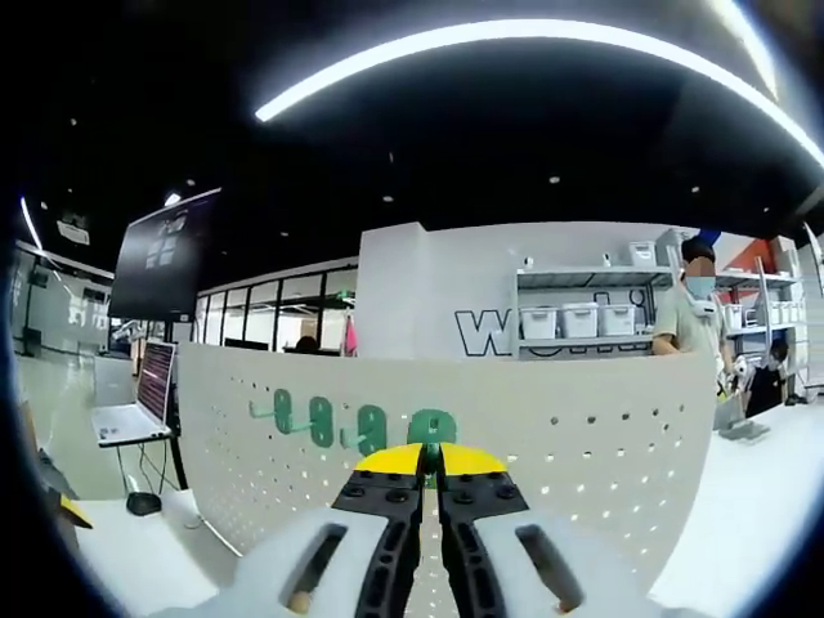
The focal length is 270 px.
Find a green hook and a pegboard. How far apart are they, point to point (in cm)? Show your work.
Green hook: pixel (431, 429), depth ≈ 13.1 cm
Pegboard: pixel (567, 451), depth ≈ 14.6 cm
Gap in the image plane ≈ 9.4 cm
Depth gap = 14.6 - 13.1 = 1.5 cm
Total distance = sqrt(gap in the image plane^2 + depth gap^2) = sqrt(9.4^2 + 1.5^2) = 9.5 cm
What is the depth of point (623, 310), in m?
1.721
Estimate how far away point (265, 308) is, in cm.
439.3
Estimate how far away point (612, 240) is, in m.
2.355
